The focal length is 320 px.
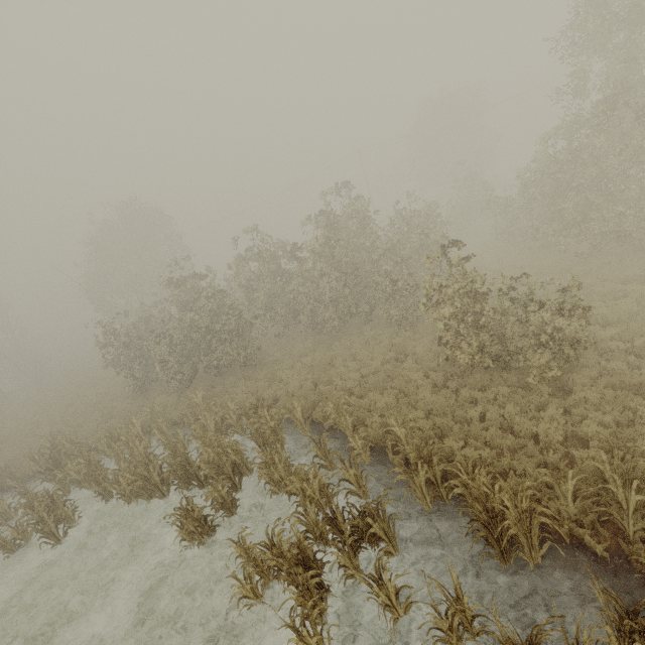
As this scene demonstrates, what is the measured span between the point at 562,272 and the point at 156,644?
65.3 ft

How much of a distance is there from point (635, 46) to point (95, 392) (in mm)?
34266

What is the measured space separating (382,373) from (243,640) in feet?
27.9

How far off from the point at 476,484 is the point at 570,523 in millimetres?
1725

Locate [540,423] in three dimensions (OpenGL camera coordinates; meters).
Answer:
(5.11, -2.37, -7.55)

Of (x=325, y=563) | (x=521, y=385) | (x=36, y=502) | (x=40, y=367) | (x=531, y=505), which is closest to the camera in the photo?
(x=531, y=505)

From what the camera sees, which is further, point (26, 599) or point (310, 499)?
point (26, 599)

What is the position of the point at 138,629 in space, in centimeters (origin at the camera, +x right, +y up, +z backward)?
(-441, -736, -774)

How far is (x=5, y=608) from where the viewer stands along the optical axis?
382 inches

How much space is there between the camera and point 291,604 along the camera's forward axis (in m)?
6.89

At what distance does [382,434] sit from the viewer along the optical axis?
9906 millimetres

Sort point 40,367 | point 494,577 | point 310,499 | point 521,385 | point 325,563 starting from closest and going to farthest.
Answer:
point 494,577 → point 325,563 → point 310,499 → point 521,385 → point 40,367

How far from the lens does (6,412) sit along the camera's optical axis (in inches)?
1093

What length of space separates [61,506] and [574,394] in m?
16.7

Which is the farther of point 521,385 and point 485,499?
point 521,385

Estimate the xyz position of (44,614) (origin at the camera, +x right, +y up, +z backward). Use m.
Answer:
(-7.80, -8.19, -9.05)

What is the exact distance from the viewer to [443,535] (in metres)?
6.83

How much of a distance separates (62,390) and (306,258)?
82.9 ft

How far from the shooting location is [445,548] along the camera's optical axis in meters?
6.61

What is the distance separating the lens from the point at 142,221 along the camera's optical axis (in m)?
32.2

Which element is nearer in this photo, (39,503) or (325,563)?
(325,563)

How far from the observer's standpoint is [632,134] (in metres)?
12.2
